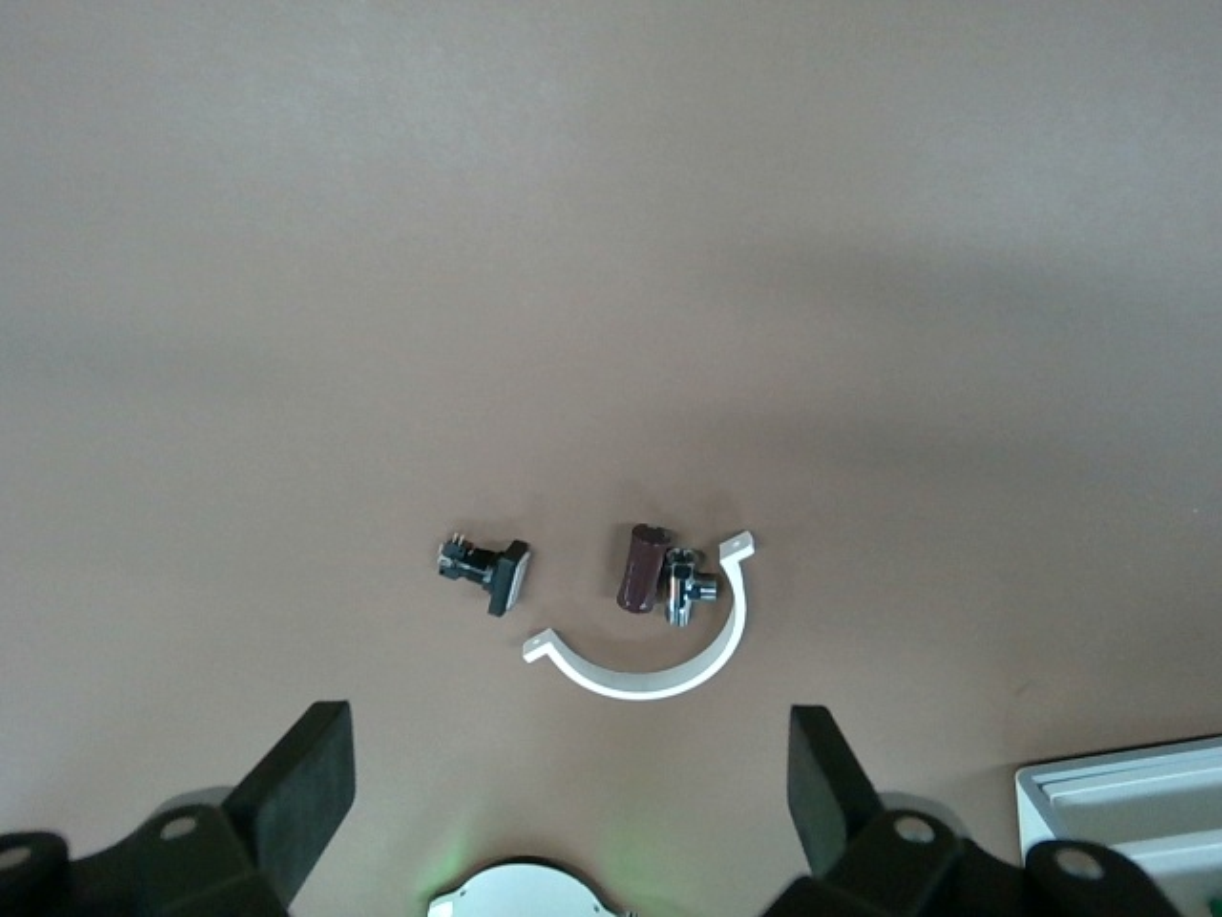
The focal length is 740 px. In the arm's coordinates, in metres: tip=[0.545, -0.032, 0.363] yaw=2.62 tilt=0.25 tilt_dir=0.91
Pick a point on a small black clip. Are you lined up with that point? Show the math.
Small black clip: at (487, 570)
Going straight down, the gripper lands at: (619, 380)
Offset right in the picture ≈ -0.099 m
Offset up in the picture ≈ -0.140 m
Picture right, in the arm's axes = (cos(yaw), sin(yaw)) = (cos(2.62), sin(2.62)) = (-0.867, 0.498)
Picture up, in the arm's axes = (-sin(yaw), cos(yaw)) = (-0.498, -0.867)
Move = offset right × picture right + offset up × picture up = -0.099 × (-0.867, 0.498) + (-0.140) × (-0.498, -0.867) = (0.156, 0.072) m
Goal = tip + move = (0.545, -0.032) + (0.156, 0.072) = (0.701, 0.040) m
Distance to move = √(0.156² + 0.072²) = 0.172 m
Lined up (within 0.02 m)? 0.172 ≥ 0.02, so no
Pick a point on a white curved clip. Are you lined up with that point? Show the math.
White curved clip: at (644, 686)
Going straight down, the gripper lands at: (619, 380)
Offset right in the picture ≈ 0.017 m
Offset up in the picture ≈ -0.246 m
Picture right, in the arm's axes = (cos(yaw), sin(yaw)) = (cos(2.62), sin(2.62)) = (-0.867, 0.498)
Picture up, in the arm's axes = (-sin(yaw), cos(yaw)) = (-0.498, -0.867)
Move = offset right × picture right + offset up × picture up = 0.017 × (-0.867, 0.498) + (-0.246) × (-0.498, -0.867) = (0.108, 0.222) m
Goal = tip + move = (0.545, -0.032) + (0.108, 0.222) = (0.653, 0.190) m
Distance to move = √(0.108² + 0.222²) = 0.247 m
Lined up (within 0.02 m)? 0.247 ≥ 0.02, so no
